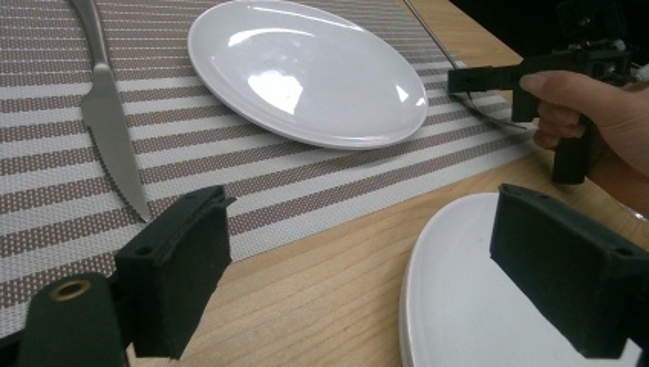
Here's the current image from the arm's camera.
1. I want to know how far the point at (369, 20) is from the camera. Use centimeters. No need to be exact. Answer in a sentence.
Relative to the camera, the point at (369, 20) sits at a depth of 41 cm.
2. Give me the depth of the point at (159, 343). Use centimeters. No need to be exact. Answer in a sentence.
Looking through the camera, the point at (159, 343) is about 6 cm away.
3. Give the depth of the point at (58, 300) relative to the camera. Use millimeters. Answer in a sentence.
Measured from the camera, the point at (58, 300) is 55 mm away.
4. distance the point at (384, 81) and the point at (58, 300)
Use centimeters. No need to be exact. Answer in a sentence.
Going straight from the point at (384, 81) to the point at (58, 300) covers 30 cm.
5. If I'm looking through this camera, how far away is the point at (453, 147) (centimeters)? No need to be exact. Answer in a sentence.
From the lens, the point at (453, 147) is about 29 cm away.
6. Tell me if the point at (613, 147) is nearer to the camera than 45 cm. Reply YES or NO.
YES
